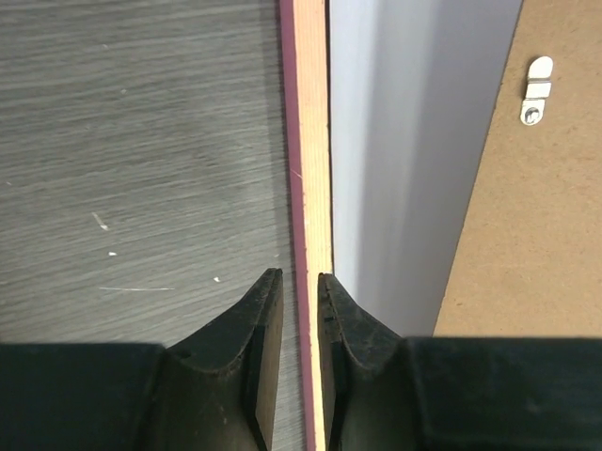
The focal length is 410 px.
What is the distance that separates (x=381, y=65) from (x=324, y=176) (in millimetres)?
66

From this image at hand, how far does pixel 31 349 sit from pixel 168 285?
19.3 cm

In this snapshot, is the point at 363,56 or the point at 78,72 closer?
the point at 78,72

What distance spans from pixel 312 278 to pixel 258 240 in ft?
0.131

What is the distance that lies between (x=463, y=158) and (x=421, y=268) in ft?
0.250

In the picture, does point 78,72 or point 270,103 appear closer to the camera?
point 78,72

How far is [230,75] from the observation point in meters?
0.197

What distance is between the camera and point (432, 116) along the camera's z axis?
0.235 m

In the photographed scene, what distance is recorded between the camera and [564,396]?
0.101ft

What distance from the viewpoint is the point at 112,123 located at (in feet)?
0.611

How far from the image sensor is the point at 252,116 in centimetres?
20.7

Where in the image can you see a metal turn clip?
(538, 89)

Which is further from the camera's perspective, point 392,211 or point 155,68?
point 392,211

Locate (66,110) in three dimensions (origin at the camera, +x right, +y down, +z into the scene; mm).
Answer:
(-103, -51, 178)

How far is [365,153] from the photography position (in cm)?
23.1

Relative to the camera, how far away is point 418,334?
0.292 m

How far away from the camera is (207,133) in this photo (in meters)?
0.202

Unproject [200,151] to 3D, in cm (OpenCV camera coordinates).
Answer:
(-5.0, -3.7, 20.4)
